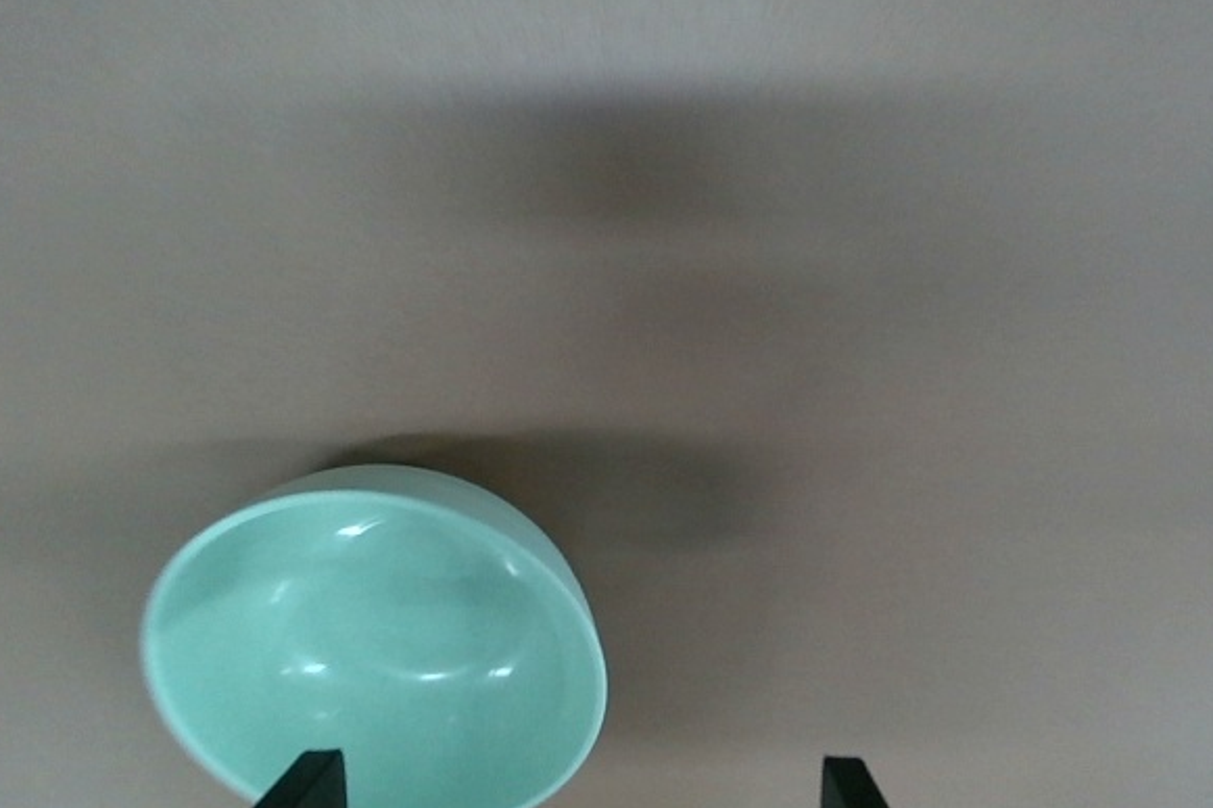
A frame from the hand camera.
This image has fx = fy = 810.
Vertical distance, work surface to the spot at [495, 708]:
2.0 centimeters
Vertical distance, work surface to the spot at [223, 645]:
3.4 centimeters
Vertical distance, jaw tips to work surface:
12.4 centimeters
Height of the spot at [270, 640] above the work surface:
2.1 centimeters
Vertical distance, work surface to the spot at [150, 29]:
0.0 centimeters
